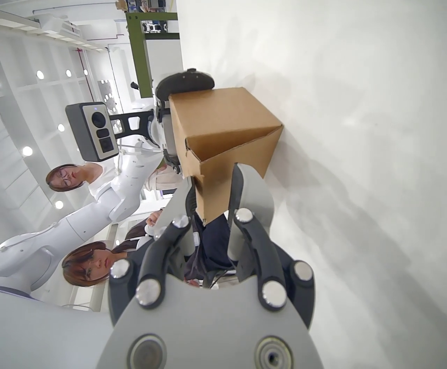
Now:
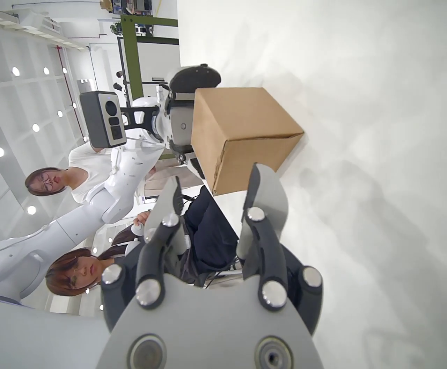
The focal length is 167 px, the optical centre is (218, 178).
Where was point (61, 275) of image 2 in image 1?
[78, 267]
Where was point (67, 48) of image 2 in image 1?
[87, 50]
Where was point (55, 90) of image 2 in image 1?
[77, 91]
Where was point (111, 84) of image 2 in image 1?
[129, 83]
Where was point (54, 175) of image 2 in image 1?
[72, 171]
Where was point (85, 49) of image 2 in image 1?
[103, 50]
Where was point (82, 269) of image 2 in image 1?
[97, 262]
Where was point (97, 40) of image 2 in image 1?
[115, 40]
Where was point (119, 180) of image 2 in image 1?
[123, 181]
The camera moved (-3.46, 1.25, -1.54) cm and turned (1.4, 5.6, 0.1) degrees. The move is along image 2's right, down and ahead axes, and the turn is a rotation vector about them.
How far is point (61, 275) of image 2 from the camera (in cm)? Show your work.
Same point in image 1: (78, 267)
Lens distortion: too large to triangulate
Estimated depth ≈ 62.0 cm
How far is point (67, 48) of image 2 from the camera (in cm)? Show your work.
Same point in image 1: (87, 50)
Lens distortion: too large to triangulate
Estimated depth ≈ 521.0 cm
